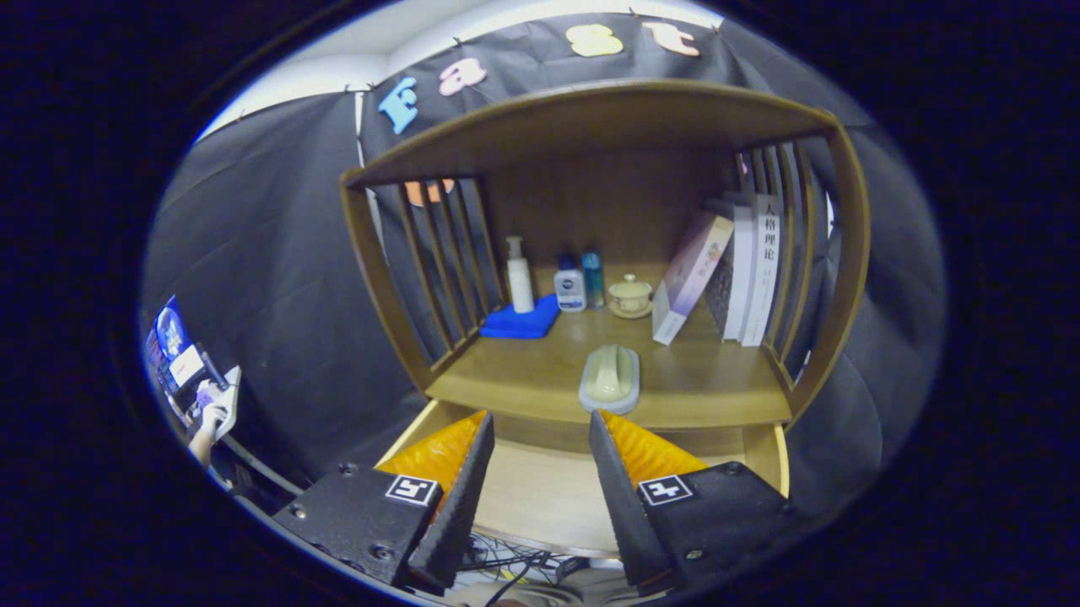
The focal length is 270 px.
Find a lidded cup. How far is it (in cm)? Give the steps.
Pixel: (630, 295)
Edge pixels: (607, 296), (650, 296)
Size in the image = 650 - 607 = 43 px
True size ≈ 8.3 cm
Depth = focal length * true size / size in the image = 270 * 8.3 / 43 = 52.1 cm
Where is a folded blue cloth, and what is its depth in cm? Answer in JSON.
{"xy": [523, 321], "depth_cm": 53.1}
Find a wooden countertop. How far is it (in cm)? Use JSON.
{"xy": [700, 388], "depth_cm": 30.5}
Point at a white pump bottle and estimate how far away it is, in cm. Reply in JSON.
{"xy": [519, 276], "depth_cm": 57.3}
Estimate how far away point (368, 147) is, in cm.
82.5
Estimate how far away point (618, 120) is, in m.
0.208
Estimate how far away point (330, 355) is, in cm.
88.4
